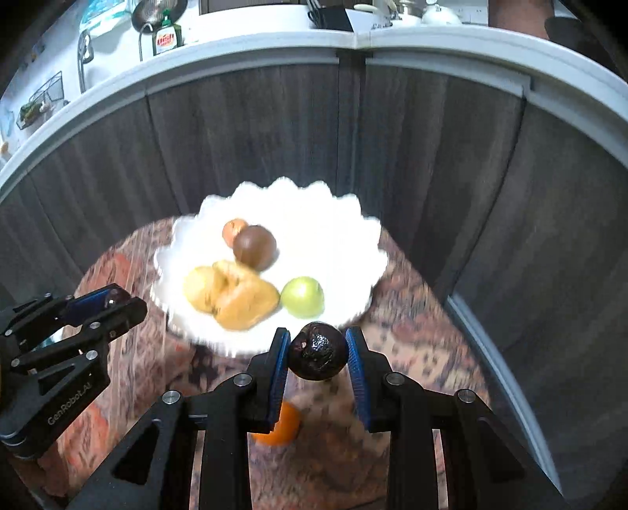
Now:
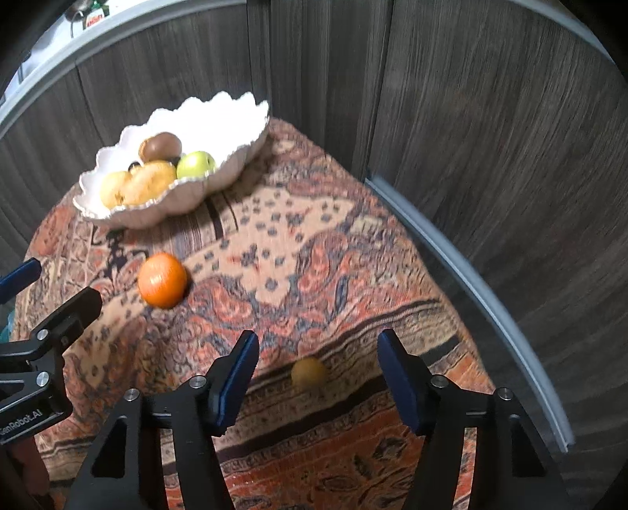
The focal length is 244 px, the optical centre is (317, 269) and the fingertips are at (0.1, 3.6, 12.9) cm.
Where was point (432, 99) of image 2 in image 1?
[541, 240]
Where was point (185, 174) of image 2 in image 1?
[291, 304]
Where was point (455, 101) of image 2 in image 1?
[563, 248]
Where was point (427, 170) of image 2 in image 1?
[512, 307]
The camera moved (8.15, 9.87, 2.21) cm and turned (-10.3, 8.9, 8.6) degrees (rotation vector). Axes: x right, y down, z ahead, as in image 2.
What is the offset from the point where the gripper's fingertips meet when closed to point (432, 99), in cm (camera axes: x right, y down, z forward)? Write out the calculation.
Match in image 1: (541, 240)
Lens distortion: too large to triangulate
Estimated depth: about 19.5 cm
Right of the camera: about 12.5 cm
Down from the camera: about -18.6 cm
From the fingertips = (right, down, depth) - fingertips = (12.5, -18.6, 19.5) - (0.1, 3.6, 12.9) = (12.4, -22.2, 6.6) cm
Is that point where the fingertips would close? no
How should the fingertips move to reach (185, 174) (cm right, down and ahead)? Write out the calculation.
Match in image 1: (291, 304)
Lens distortion: too large to triangulate
Estimated depth: about 21.8 cm
Right of the camera: about -14.1 cm
Down from the camera: about -10.1 cm
From the fingertips = (right, down, depth) - fingertips = (-14.1, -10.1, 21.8) - (0.1, 3.6, 12.9) = (-14.2, -13.7, 8.9) cm
Is that point where the fingertips would close? no
